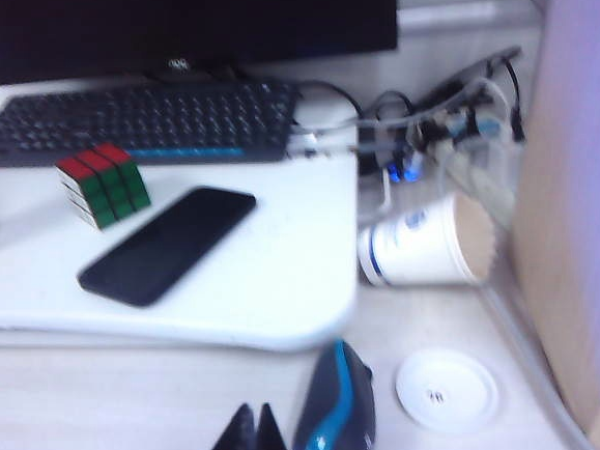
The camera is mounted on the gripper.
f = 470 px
Input: Report the depth value at pixel (219, 151). No need to be exact. Tell me briefly.
Output: 543 millimetres from the camera.
Input: Report the depth value at pixel (107, 339). No need to be exact. Tell me briefly.
Output: 397 millimetres from the camera.
Input: Report the depth value at pixel (77, 278). No need to be exact. Tell me briefly.
Output: 391 millimetres from the camera.
Input: Report the depth value at pixel (311, 79). No need to be exact. Tell me briefly.
Output: 686 millimetres from the camera.
Input: Report the depth value at pixel (412, 121). No need to be exact. Tell me briefly.
Output: 603 millimetres from the camera.
Input: Report the depth value at pixel (488, 203). No need to be exact. Tell me briefly.
Output: 497 millimetres from the camera.
